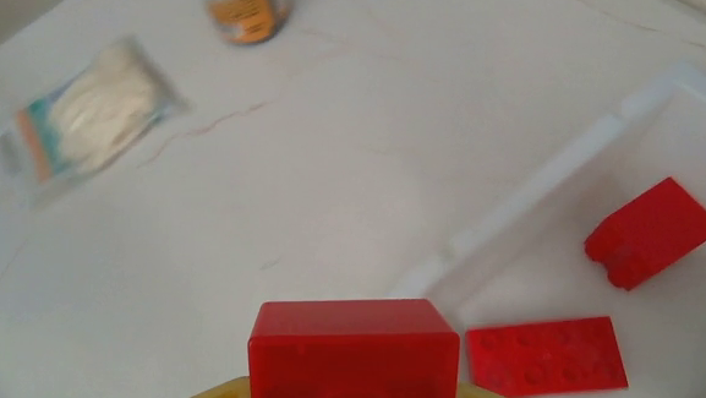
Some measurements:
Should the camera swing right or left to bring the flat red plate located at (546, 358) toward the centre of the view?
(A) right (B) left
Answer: A
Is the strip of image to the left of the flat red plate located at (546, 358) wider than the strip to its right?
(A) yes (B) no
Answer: A
